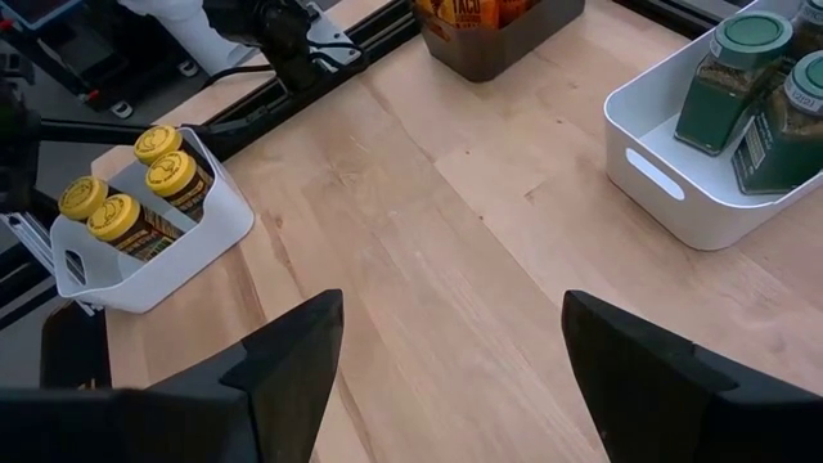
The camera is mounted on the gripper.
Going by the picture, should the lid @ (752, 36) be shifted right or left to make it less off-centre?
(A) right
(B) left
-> (B) left
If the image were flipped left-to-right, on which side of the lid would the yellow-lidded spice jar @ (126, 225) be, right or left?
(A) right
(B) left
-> (A) right
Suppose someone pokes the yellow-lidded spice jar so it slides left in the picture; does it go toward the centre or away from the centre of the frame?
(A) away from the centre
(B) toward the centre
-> (A) away from the centre
